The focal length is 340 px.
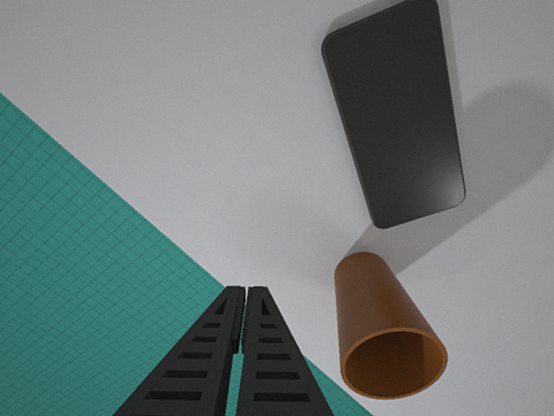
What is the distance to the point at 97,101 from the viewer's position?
24.6cm

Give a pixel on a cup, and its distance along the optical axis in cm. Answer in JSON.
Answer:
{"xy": [377, 313], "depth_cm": 22.8}

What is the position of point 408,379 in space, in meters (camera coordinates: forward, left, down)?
(0.250, -0.097, 0.127)

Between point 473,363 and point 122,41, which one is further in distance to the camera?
point 473,363

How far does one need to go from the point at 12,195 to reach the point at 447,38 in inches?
57.47

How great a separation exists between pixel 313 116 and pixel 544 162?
18.9 cm

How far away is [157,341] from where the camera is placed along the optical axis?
61.35 inches

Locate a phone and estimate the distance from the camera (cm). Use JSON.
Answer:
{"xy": [397, 111], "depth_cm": 24.1}

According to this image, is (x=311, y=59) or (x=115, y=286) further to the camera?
(x=115, y=286)

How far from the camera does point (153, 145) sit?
26.1 centimetres

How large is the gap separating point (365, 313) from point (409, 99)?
0.153m

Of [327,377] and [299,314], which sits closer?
[299,314]

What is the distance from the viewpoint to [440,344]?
0.219m

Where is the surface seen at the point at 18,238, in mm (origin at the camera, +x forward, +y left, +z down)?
(1301, 998, 119)

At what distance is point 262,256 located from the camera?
1.012 feet

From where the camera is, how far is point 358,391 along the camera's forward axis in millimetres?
241

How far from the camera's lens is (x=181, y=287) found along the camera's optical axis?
1.411 meters

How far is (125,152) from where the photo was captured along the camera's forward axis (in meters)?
0.263

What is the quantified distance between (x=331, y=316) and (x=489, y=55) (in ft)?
0.848
